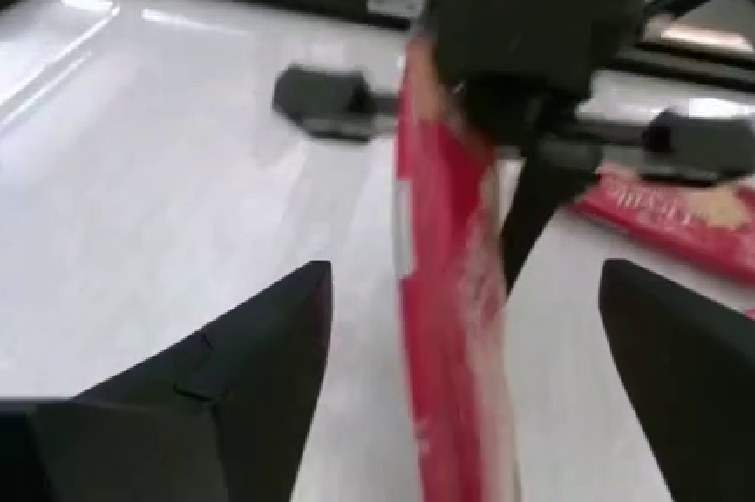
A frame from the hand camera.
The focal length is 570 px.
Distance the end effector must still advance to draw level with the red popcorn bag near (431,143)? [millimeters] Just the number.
44
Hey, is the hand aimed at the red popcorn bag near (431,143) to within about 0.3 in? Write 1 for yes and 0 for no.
0
